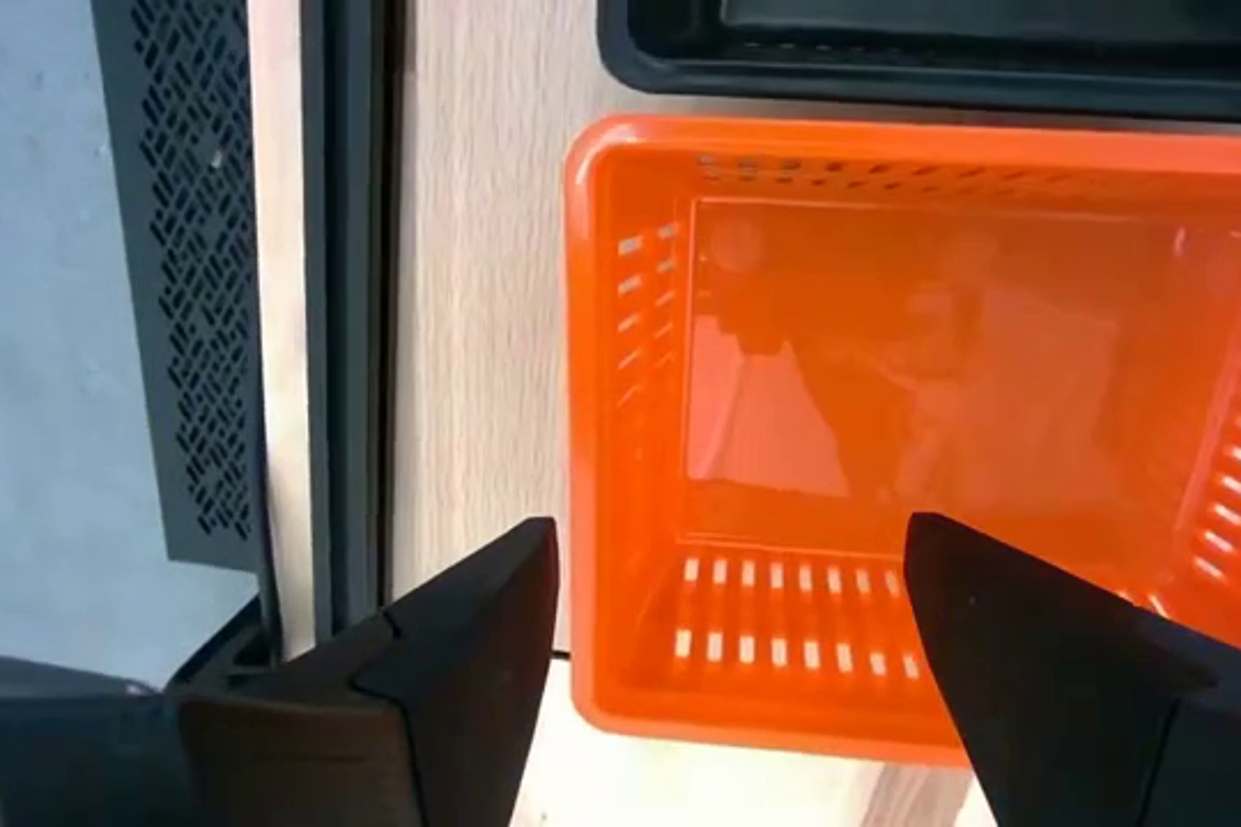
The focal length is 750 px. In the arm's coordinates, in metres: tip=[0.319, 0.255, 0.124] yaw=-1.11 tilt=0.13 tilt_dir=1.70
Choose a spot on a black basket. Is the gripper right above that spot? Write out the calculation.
Black basket: pixel (1223, 37)
Going straight down, the gripper lands at: (744, 385)
Gap right in the image ≈ 0.100 m
Gap up in the image ≈ 0.082 m
Image right, in the arm's axes = (cos(yaw), sin(yaw)) = (cos(-1.11), sin(-1.11)) = (0.445, -0.896)
Image up, in the arm's axes = (-sin(yaw), cos(yaw)) = (0.896, 0.445)
Move = gap right · image right + gap up · image up = 0.100 · (0.445, -0.896) + 0.082 · (0.896, 0.445) = (0.118, -0.053) m
Goal = tip + move = (0.319, 0.255) + (0.118, -0.053) = (0.437, 0.202) m
Distance to move = √(0.118² + (-0.053)²) = 0.129 m
Lined up (within 0.02 m)? 0.129 ≥ 0.02, so no
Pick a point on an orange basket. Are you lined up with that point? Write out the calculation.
Orange basket: pixel (1026, 331)
Going straight down, the gripper lands at: (744, 385)
Gap right in the image ≈ 0.071 m
Gap up in the image ≈ 0.016 m
Image right, in the arm's axes = (cos(yaw), sin(yaw)) = (cos(-1.11), sin(-1.11)) = (0.445, -0.896)
Image up, in the arm's axes = (-sin(yaw), cos(yaw)) = (0.896, 0.445)
Move = gap right · image right + gap up · image up = 0.071 · (0.445, -0.896) + 0.016 · (0.896, 0.445) = (0.046, -0.056) m
Goal = tip + move = (0.319, 0.255) + (0.046, -0.056) = (0.365, 0.199) m
Distance to move = √(0.046² + (-0.056)²) = 0.072 m
Lined up (within 0.02 m)? 0.072 ≥ 0.02, so no
